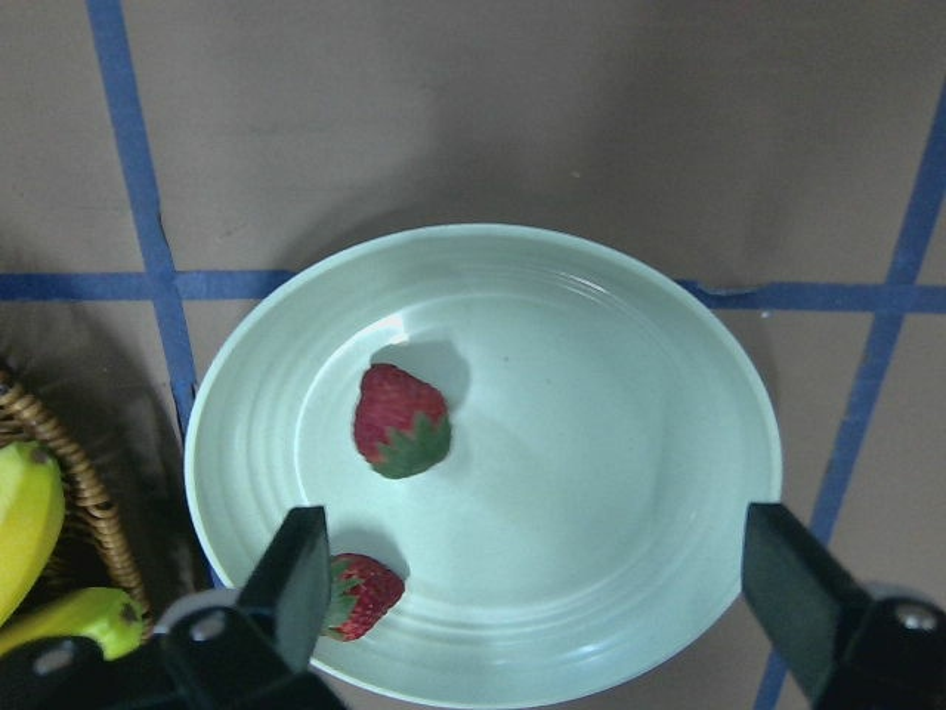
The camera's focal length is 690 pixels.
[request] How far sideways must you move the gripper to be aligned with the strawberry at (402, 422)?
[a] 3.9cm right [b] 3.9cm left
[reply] [b] 3.9cm left
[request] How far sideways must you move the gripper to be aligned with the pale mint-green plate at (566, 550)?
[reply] 1.7cm right.
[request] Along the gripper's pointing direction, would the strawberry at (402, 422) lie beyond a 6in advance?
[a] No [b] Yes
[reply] [a] No
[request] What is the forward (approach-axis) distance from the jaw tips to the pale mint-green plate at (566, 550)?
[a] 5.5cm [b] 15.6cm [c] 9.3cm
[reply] [c] 9.3cm
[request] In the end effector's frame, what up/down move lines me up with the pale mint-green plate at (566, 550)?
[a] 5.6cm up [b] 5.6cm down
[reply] [b] 5.6cm down
